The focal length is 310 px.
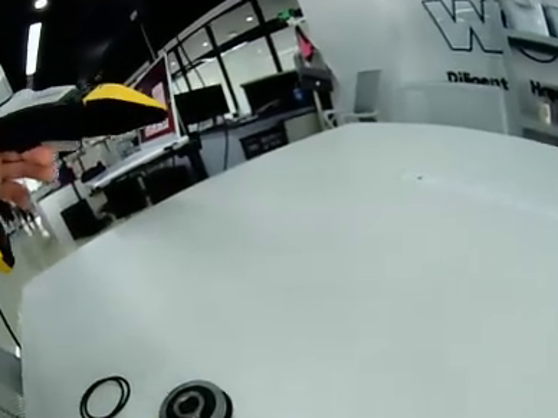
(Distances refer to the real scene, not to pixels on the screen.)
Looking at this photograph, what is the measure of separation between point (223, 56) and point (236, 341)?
4.41 metres

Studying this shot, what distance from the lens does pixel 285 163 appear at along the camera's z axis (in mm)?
719

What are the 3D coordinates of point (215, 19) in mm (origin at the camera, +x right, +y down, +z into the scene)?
(-678, -2633, 3495)

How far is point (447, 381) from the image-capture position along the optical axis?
5.60 inches

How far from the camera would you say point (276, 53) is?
11.202ft

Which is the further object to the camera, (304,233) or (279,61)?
(279,61)

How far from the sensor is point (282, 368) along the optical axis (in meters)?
0.18

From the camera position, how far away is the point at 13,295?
2.09 m

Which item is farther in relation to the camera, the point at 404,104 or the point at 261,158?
the point at 404,104

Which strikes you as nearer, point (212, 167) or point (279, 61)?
point (212, 167)

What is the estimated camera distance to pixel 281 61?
342.8cm

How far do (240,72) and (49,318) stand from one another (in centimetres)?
411.1

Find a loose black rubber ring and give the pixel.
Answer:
(102,401)

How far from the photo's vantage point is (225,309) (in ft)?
0.82

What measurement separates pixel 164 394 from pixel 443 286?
0.765 ft

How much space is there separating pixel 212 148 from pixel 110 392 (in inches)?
80.38

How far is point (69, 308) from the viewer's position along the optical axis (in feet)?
1.00

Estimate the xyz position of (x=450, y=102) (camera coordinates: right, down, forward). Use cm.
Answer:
(115.4, -76.0, 170.9)
